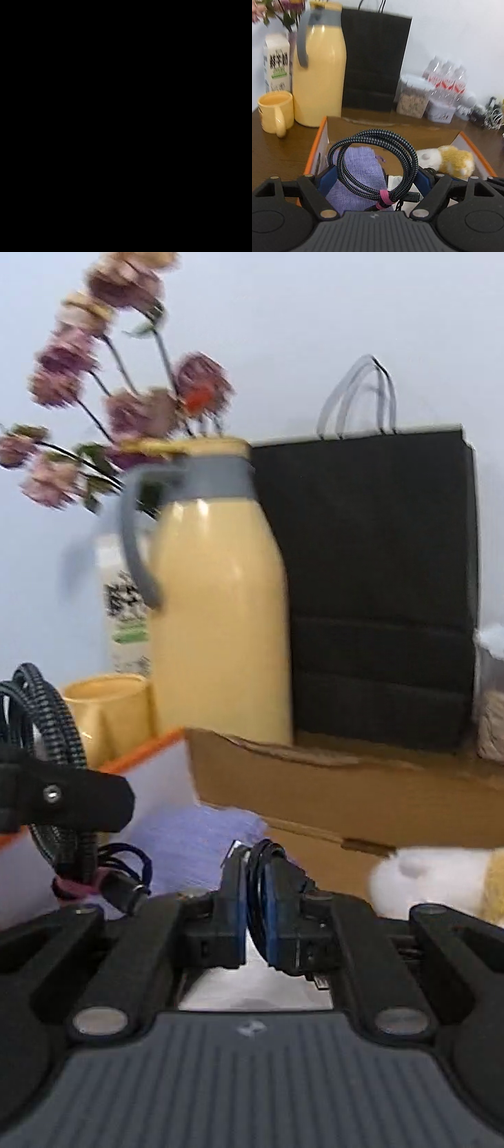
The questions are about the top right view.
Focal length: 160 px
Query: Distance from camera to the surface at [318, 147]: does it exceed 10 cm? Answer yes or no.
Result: Yes
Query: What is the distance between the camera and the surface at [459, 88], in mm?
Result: The surface at [459, 88] sits about 587 mm away.
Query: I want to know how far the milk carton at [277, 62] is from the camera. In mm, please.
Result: Depth: 359 mm.
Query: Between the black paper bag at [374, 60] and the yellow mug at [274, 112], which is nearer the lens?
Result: The closer one is the yellow mug.
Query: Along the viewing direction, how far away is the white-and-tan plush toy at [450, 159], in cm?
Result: About 28 cm.
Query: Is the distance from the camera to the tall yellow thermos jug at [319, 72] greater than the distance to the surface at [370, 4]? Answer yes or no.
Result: No
